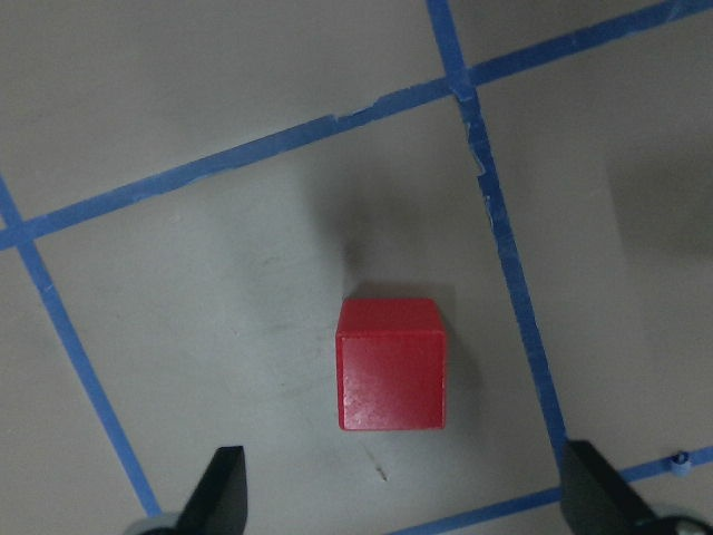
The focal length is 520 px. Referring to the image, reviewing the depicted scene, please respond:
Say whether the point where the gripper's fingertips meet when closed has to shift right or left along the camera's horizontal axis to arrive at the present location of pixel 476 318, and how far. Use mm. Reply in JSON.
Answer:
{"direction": "right", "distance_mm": 49}

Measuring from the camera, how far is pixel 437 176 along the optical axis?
0.837ft

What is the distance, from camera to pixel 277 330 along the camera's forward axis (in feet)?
0.914

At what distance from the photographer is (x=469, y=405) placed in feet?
0.940

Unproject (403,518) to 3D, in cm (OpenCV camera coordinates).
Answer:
(2.6, 14.8, 30.6)

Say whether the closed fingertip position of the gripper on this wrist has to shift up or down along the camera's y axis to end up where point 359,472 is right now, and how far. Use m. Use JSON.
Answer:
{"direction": "down", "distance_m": 0.060}

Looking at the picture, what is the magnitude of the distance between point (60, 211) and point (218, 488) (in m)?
0.203

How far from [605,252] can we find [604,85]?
8.1cm

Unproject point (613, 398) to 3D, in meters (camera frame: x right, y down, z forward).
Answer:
(0.139, 0.071, 0.283)

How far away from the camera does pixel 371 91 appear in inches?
9.69

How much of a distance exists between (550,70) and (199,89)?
6.55 inches

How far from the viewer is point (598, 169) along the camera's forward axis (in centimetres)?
25.3

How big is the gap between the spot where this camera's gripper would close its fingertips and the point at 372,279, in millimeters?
122

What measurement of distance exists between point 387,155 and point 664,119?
13.3 cm

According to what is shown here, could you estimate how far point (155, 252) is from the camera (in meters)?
0.268

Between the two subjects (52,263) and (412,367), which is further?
(52,263)

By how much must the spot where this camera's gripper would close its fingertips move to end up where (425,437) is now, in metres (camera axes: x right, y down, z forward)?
(0.025, 0.038, 0.132)

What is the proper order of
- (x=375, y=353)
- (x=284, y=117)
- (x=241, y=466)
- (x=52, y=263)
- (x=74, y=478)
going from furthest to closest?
(x=74, y=478), (x=52, y=263), (x=284, y=117), (x=375, y=353), (x=241, y=466)

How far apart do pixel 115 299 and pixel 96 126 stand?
89 mm

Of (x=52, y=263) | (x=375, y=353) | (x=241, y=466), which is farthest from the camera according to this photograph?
(x=52, y=263)

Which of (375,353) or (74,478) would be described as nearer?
(375,353)

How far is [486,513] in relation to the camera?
304 millimetres

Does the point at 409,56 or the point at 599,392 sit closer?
the point at 409,56

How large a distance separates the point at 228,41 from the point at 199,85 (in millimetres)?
24

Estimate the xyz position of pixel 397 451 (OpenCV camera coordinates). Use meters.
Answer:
(0.022, 0.104, 0.295)

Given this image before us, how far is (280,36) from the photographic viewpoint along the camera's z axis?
0.241 m

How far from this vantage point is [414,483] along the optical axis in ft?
0.985
